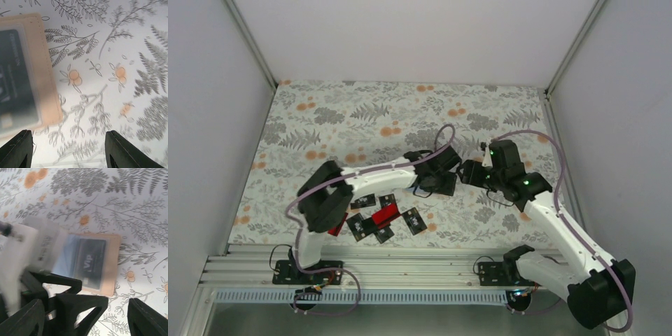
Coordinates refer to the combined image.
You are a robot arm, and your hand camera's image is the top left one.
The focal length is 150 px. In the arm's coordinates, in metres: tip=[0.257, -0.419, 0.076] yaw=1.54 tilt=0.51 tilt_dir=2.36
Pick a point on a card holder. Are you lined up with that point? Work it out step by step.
Card holder: pixel (49, 91)
Where the gripper would land: (49, 115)
Error right in the image ≈ 0.001 m
Error up in the image ≈ 0.024 m
Image right, in the arm's axes = (cos(yaw), sin(yaw)) = (cos(1.54), sin(1.54)) = (0.031, 1.000)
Image up, in the arm's axes = (-sin(yaw), cos(yaw)) = (-1.000, 0.031)
Move = error right · image right + error up · image up = 0.001 · (0.031, 1.000) + 0.024 · (-1.000, 0.031) = (-0.024, 0.002) m
Goal = tip + move = (0.257, -0.419) + (-0.024, 0.002) = (0.233, -0.417) m
Distance to move = √((-0.024)² + 0.002²) = 0.024 m
Lined up (within 0.02 m)? 0.024 ≥ 0.02, so no
